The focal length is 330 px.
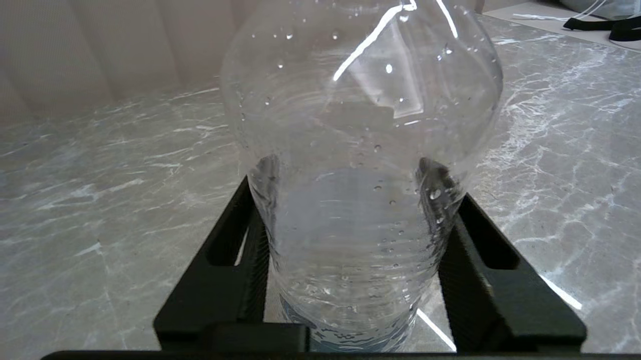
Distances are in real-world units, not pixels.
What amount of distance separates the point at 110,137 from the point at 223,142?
0.130 metres

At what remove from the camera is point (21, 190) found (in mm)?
293

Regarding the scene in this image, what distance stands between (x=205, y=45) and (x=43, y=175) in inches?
9.21

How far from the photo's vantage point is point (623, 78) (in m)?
0.478

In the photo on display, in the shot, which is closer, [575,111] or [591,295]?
[591,295]

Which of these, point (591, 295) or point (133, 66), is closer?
point (591, 295)

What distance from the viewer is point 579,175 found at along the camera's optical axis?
0.995 feet

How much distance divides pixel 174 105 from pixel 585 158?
18.70 inches

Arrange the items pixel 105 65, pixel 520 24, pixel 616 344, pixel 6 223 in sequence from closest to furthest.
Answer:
pixel 616 344 < pixel 6 223 < pixel 105 65 < pixel 520 24

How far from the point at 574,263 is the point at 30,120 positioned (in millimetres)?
513

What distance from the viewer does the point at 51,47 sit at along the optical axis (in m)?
0.320

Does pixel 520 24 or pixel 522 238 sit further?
pixel 520 24

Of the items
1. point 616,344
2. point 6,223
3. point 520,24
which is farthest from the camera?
point 520,24

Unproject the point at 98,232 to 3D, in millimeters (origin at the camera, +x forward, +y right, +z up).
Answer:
(254, -175, -38)

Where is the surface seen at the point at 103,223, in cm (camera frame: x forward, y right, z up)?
(26.1, -17.6, -3.2)

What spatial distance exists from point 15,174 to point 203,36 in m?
0.251

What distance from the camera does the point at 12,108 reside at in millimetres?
325

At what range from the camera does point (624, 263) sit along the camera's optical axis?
0.746 feet

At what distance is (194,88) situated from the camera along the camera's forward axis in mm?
439

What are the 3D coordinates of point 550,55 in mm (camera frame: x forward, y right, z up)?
(559, 397, 223)

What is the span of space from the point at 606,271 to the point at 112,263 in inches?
13.67

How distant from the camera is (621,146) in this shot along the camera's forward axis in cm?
34.0

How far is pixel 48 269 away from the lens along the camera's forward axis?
0.227 meters
